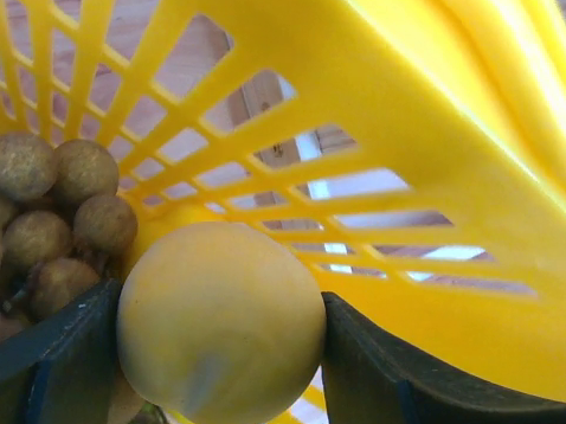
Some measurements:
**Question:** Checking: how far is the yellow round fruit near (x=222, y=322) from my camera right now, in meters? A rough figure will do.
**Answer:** 0.11 m

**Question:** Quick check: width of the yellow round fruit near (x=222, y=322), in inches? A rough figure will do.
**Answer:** 2 in

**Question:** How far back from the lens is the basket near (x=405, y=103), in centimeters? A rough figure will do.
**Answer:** 8 cm

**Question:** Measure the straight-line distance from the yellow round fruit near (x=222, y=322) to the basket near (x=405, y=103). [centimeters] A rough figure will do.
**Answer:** 6 cm

